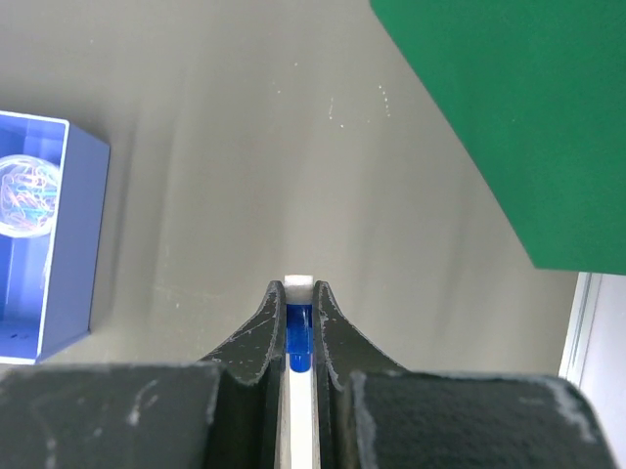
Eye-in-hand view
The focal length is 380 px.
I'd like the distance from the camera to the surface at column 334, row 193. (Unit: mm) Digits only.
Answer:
338
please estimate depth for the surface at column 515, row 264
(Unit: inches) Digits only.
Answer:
13.6
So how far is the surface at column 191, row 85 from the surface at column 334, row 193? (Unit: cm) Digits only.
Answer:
15.6
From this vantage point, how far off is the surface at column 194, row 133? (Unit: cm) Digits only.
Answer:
33.2
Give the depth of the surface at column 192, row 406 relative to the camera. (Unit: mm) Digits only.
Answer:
32
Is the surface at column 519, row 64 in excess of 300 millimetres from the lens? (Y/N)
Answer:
N
